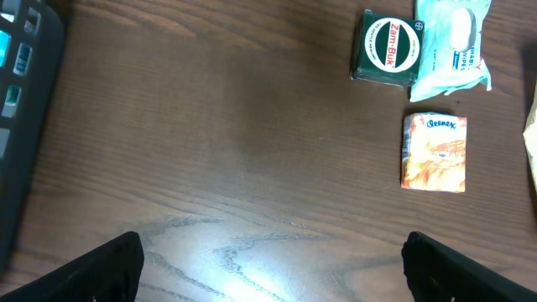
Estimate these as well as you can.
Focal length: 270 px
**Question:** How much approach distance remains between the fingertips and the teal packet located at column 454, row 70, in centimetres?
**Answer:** 19.7 cm

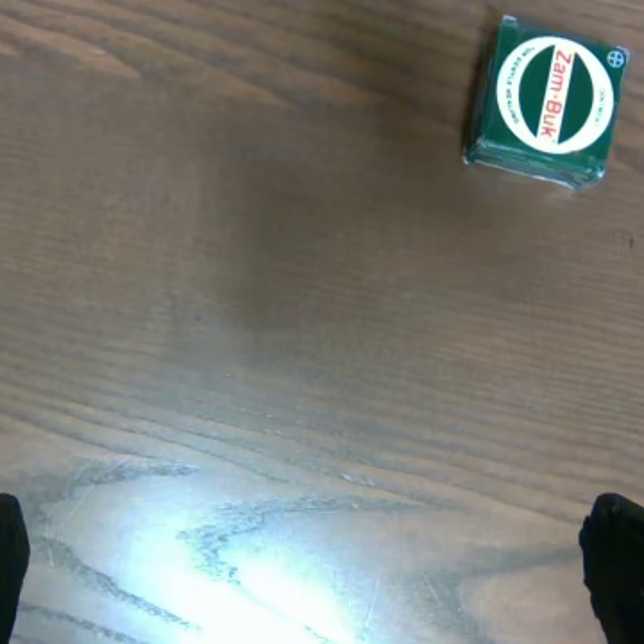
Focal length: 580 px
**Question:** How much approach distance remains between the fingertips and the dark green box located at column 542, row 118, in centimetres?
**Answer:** 21.0 cm

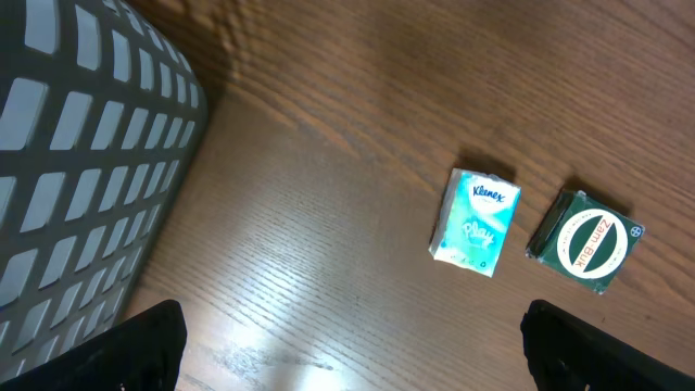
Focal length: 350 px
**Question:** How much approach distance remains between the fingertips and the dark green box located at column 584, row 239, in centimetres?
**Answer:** 16.4 cm

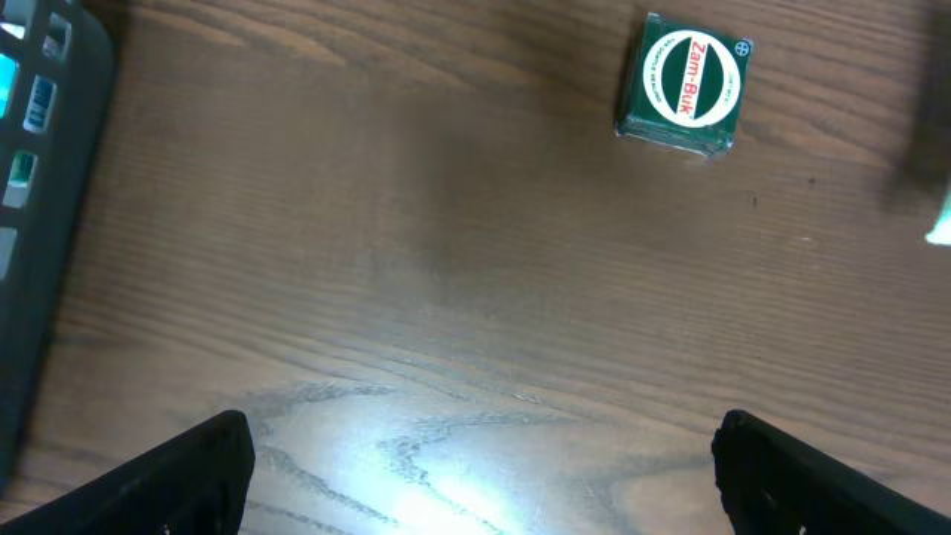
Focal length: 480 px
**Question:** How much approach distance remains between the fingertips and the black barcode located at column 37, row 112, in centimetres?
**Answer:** 16.4 cm

